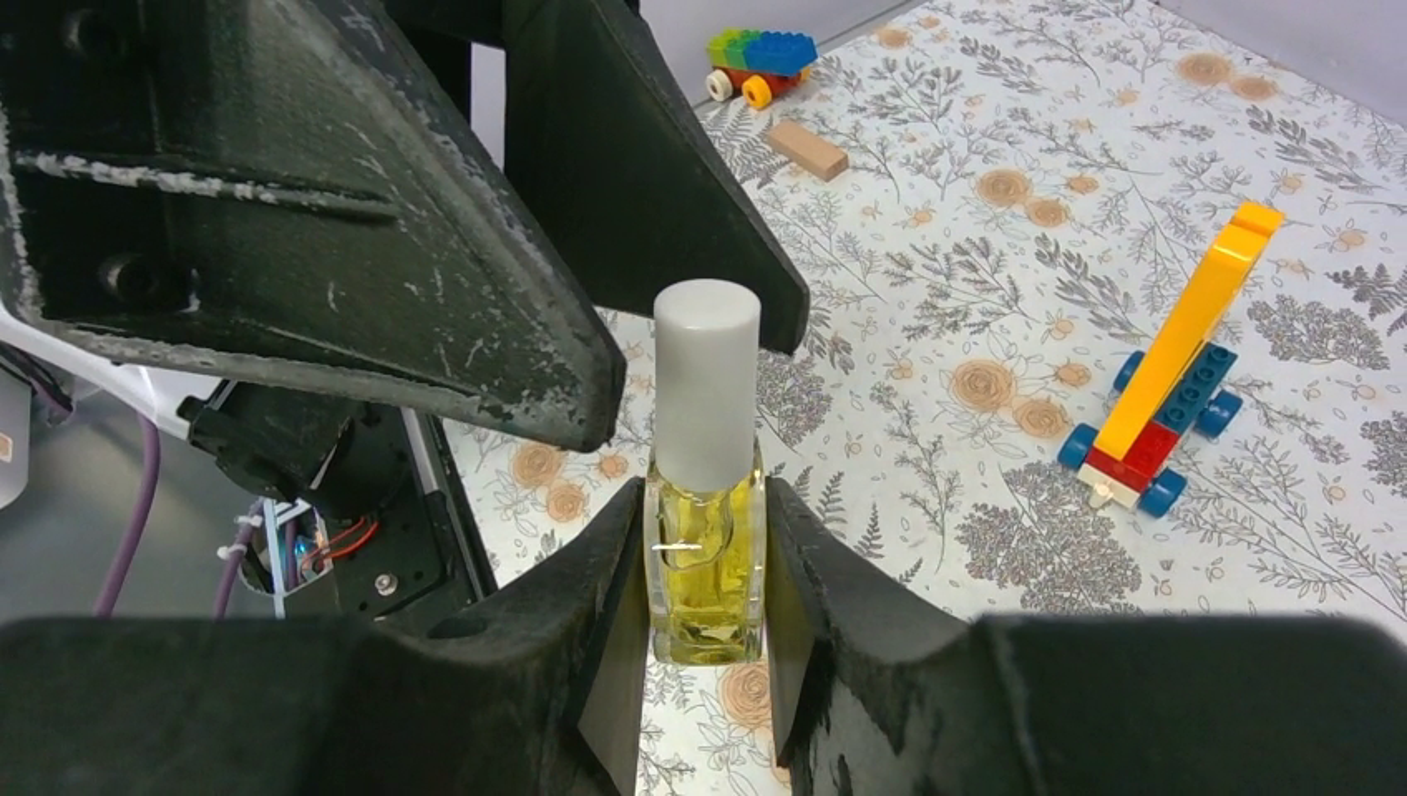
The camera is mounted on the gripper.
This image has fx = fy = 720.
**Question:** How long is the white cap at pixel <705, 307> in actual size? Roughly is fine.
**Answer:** Roughly 32 mm at its longest.

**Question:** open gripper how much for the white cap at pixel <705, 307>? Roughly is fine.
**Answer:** I'd say 15 mm.

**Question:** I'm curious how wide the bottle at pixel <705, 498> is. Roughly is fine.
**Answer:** Something like 18 mm.

